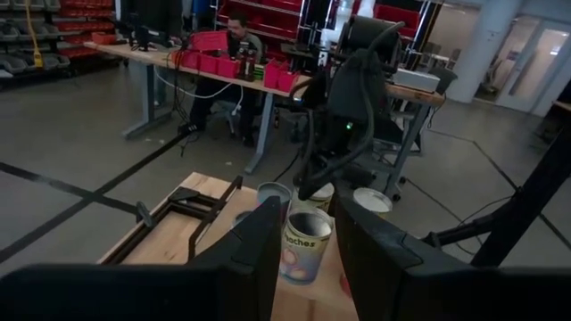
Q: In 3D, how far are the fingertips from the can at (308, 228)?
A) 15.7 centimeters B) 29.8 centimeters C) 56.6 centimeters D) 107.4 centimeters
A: B)
